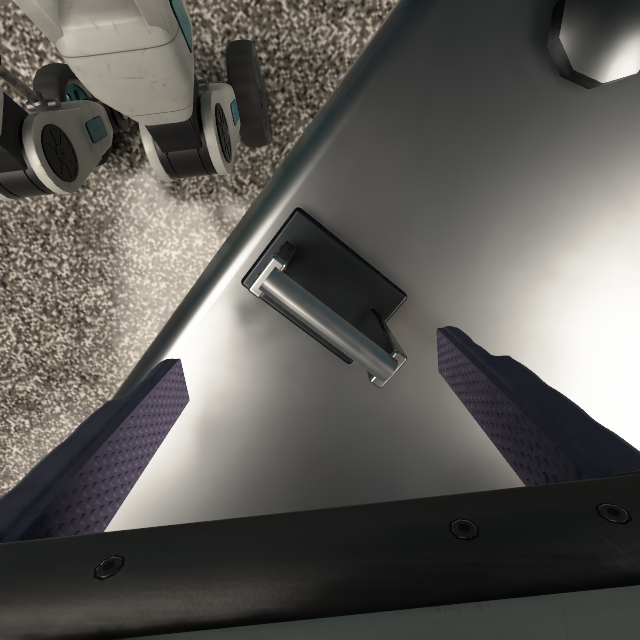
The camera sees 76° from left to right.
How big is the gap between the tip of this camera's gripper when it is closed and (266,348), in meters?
0.074

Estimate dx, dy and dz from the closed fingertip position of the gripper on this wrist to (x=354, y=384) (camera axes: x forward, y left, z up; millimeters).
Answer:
(74, -29, -22)

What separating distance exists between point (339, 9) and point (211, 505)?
42.96 inches

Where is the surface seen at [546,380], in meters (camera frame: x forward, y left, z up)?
(0.283, -0.158, -0.042)

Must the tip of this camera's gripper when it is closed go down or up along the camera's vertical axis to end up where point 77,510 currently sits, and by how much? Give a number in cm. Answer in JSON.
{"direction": "down", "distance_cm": 3.0}

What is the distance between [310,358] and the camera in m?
0.276

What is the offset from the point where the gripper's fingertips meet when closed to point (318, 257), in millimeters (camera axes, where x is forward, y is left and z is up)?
(41, -4, 61)

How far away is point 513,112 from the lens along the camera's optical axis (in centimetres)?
23.7

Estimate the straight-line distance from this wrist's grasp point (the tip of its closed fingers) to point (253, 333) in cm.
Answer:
7.6

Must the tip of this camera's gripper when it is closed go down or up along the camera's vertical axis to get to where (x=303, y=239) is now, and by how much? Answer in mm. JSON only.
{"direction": "up", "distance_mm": 72}

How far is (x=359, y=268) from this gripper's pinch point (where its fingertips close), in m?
0.075

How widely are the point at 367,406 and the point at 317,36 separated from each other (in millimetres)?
1004

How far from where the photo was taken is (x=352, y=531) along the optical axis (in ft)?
0.224

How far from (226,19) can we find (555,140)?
3.278 feet

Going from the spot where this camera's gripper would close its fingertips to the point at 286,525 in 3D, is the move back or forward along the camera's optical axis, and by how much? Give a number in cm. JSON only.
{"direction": "back", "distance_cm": 13.6}

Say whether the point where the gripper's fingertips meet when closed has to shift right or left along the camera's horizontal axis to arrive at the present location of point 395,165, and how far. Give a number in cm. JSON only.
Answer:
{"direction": "right", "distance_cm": 5.0}

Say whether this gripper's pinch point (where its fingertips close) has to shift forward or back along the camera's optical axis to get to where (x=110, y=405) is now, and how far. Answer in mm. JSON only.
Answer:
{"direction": "back", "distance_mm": 50}

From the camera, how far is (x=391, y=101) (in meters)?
0.235

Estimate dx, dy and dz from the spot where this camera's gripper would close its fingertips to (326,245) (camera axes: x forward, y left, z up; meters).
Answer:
(0.039, -0.009, 0.068)

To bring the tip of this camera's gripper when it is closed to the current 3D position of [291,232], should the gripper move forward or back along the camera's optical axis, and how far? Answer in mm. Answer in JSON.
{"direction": "forward", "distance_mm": 37}
